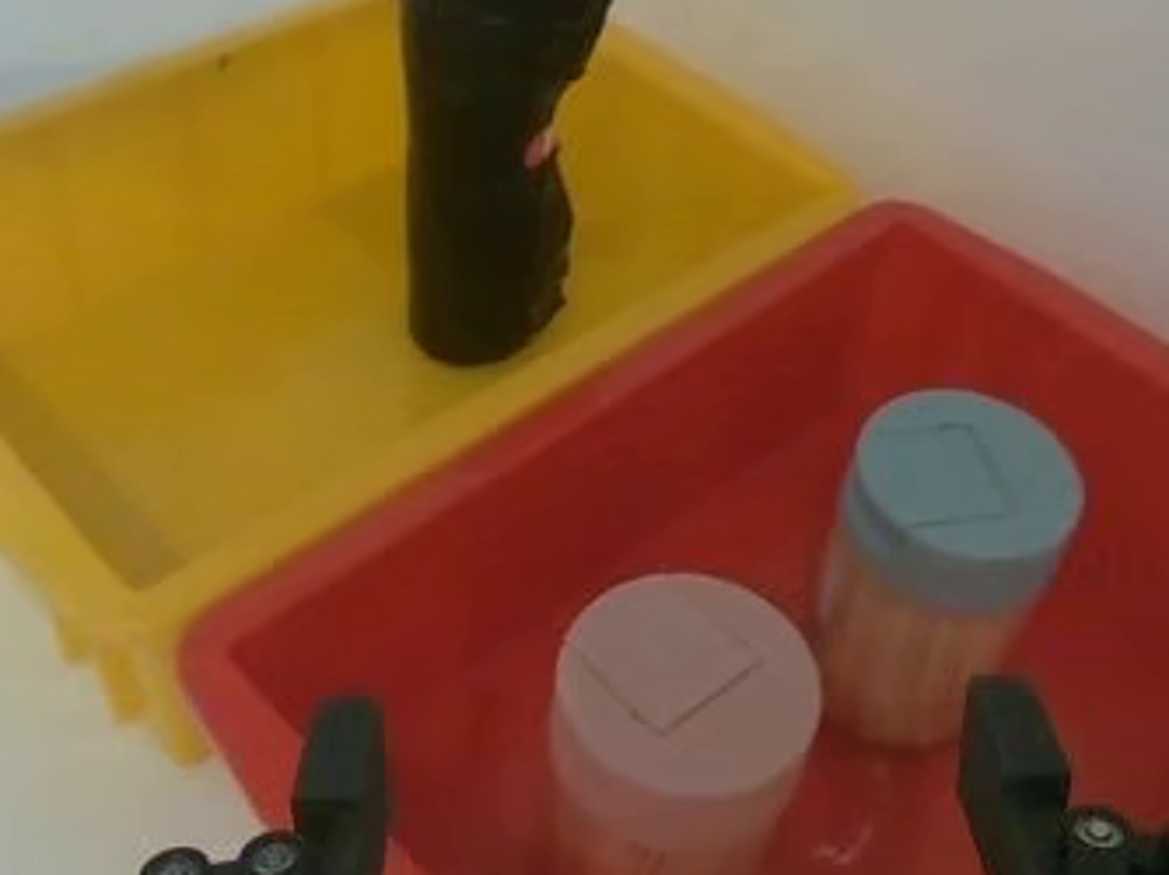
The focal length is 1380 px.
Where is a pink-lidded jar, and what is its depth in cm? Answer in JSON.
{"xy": [666, 866], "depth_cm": 25.8}
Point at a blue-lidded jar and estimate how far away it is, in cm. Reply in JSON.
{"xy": [953, 505], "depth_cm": 29.2}
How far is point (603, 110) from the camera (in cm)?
45.0
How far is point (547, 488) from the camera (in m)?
0.332
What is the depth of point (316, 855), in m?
0.151
